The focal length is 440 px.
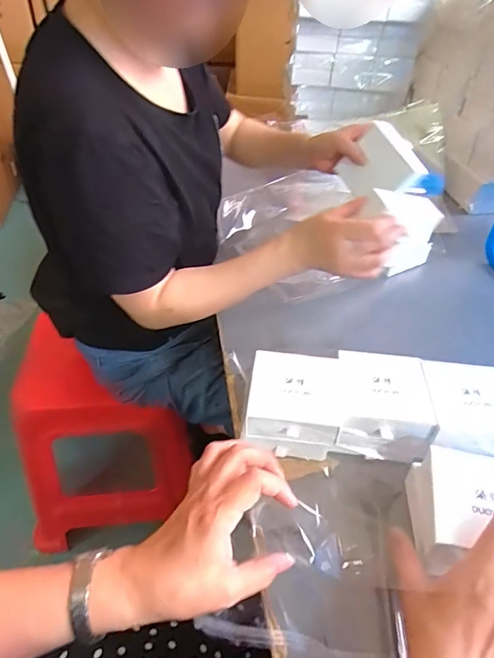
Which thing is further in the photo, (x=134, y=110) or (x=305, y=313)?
(x=305, y=313)

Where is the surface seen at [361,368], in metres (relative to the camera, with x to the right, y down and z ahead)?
(0.126, 0.042, 0.481)

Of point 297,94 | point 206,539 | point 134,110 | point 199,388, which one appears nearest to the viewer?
point 206,539

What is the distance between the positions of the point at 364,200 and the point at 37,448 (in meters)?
0.735

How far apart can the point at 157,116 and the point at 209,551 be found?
1.500ft

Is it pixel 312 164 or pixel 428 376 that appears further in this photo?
pixel 312 164

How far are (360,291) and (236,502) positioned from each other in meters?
0.446

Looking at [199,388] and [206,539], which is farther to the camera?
[199,388]

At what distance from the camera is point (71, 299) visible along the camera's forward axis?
0.695m

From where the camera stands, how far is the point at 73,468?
127.4cm

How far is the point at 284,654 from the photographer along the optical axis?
0.364 meters

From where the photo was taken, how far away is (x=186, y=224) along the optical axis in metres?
0.562

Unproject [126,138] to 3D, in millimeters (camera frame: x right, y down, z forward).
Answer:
(-122, -195, 442)

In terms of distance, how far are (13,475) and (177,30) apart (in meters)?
1.223

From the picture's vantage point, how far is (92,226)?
18.64 inches

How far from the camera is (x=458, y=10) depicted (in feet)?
2.888

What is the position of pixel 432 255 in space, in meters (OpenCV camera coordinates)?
(0.324, -0.128, 0.751)

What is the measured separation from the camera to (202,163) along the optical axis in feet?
2.098

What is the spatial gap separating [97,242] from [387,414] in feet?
1.164

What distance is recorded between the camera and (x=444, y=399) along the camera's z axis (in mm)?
457

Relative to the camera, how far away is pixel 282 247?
0.530 meters

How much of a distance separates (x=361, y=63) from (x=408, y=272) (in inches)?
23.52

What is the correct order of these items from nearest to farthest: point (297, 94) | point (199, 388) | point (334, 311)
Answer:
point (334, 311) < point (199, 388) < point (297, 94)
